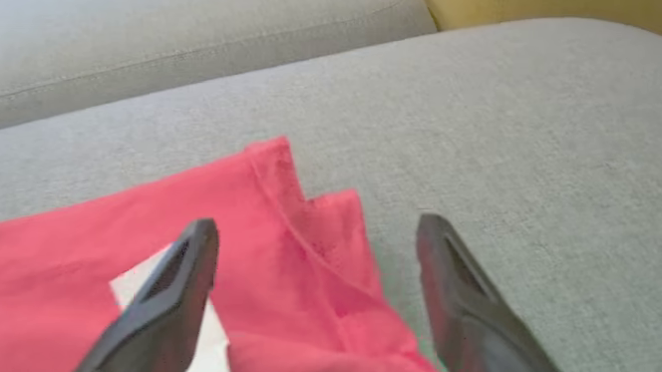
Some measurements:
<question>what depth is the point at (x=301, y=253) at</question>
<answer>~15.8 cm.</answer>
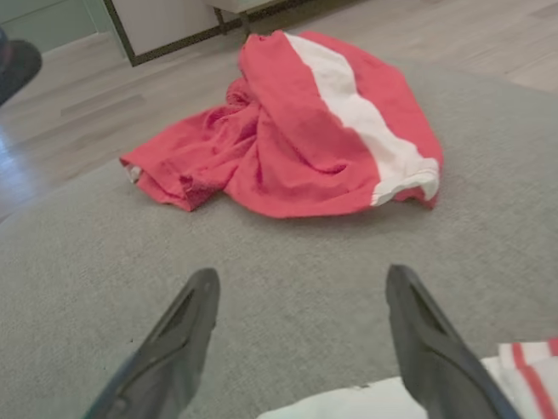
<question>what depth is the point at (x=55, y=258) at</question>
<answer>~30.9 cm.</answer>
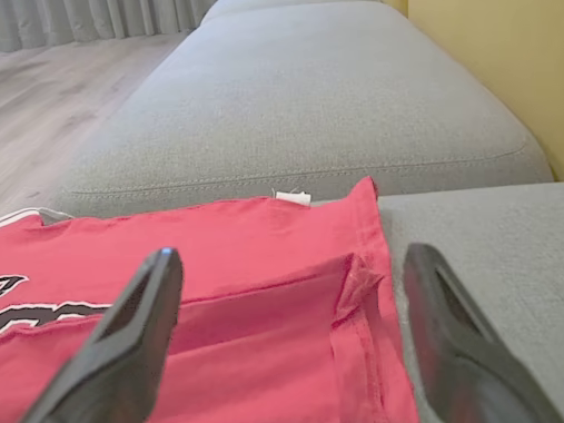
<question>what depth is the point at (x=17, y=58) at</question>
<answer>~329.5 cm.</answer>
